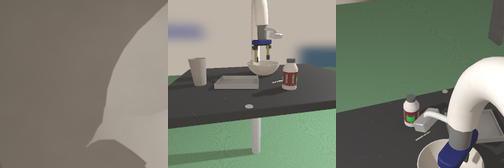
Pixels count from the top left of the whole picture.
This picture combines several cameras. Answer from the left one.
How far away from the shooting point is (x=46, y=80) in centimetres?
17.9

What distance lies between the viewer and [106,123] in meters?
0.199

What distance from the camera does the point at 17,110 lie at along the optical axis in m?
0.167

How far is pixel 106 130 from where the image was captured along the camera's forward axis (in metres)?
0.198

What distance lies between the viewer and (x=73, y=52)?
0.182 metres

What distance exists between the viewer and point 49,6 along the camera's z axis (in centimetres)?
15.3

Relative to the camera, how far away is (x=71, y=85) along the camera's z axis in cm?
19.0

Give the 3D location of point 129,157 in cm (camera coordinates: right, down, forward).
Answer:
(3.2, 5.1, 19.3)

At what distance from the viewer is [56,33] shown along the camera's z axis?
16.9 cm

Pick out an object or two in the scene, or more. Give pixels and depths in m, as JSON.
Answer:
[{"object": "bowl", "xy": [131, 67], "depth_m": 0.184}]
